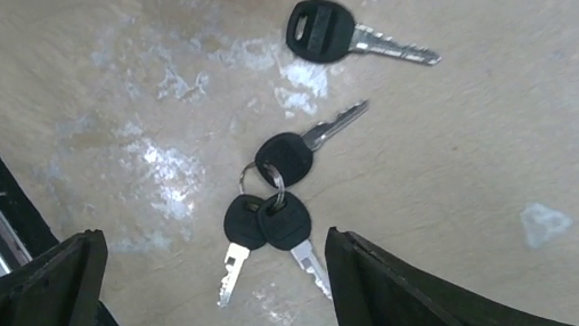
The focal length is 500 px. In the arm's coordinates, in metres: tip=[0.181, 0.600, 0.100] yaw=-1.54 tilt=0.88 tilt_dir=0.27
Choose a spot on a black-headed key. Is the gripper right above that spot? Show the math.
Black-headed key: pixel (285, 220)
Spot straight below the gripper: (263, 207)
Gap right in the picture ≈ 0.009 m
Gap up in the picture ≈ -0.005 m
Picture right, in the arm's axes = (cos(yaw), sin(yaw)) = (cos(-1.54), sin(-1.54)) = (0.031, -1.000)
Picture up, in the arm's axes = (-sin(yaw), cos(yaw)) = (1.000, 0.031)
Move = gap right × picture right + gap up × picture up = 0.009 × (0.031, -1.000) + (-0.005) × (1.000, 0.031) = (-0.005, -0.009) m
New position = tip + move = (0.181, 0.600) + (-0.005, -0.009) = (0.176, 0.591) m
Length of the move = √((-0.005)² + (-0.009)²) = 0.010 m
Lined up (within 0.02 m)? 0.010 < 0.02, so yes
